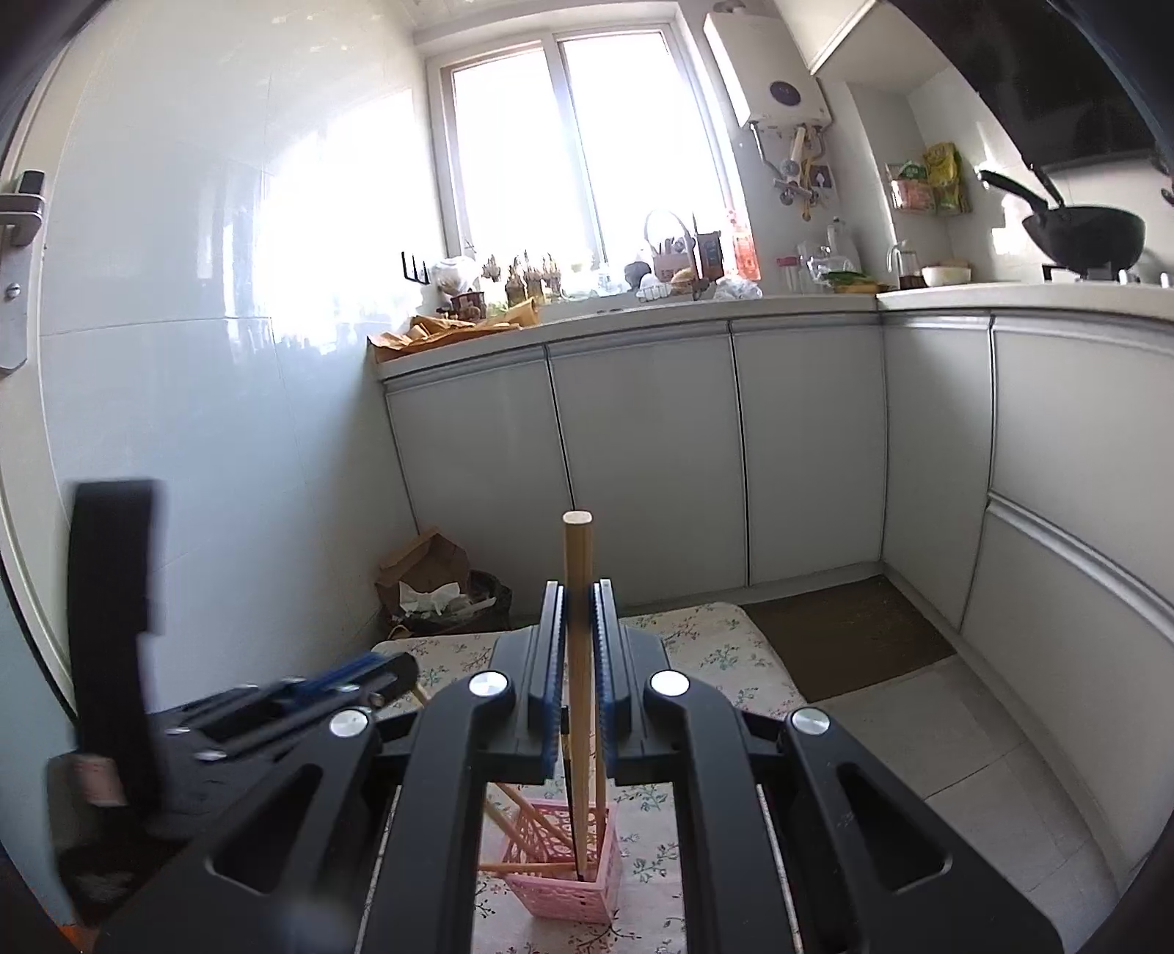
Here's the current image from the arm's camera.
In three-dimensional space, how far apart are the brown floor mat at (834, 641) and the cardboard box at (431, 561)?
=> Close to 948 mm.
